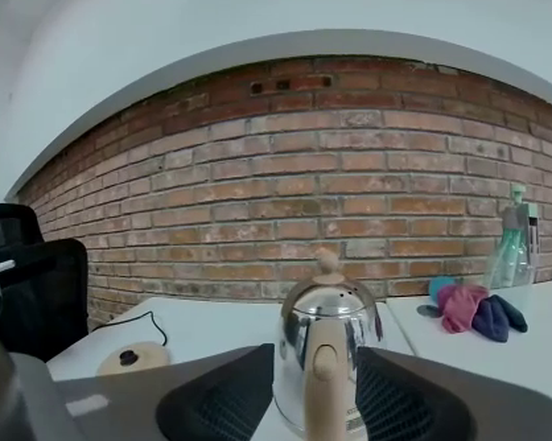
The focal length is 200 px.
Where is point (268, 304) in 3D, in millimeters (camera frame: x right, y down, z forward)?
(-27, 247, 565)

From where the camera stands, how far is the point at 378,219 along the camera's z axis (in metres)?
0.485

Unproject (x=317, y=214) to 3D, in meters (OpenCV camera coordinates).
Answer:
(0.110, -0.017, 0.527)

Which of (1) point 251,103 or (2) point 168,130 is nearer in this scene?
(1) point 251,103

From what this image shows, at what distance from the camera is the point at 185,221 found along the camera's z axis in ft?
2.070

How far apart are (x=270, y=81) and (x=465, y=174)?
24.49 inches

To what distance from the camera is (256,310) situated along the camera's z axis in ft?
1.746

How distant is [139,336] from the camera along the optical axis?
0.430 m

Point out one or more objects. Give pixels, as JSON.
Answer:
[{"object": "handle", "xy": [324, 400]}]

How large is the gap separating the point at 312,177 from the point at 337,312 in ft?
1.359

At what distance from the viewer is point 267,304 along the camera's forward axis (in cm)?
56.6

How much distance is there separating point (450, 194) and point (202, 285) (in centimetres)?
80.3

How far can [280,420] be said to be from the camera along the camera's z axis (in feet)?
0.639

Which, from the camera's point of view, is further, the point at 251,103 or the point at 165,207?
the point at 165,207

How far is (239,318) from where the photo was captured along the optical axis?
496mm

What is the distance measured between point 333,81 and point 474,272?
707 millimetres

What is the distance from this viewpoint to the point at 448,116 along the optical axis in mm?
417
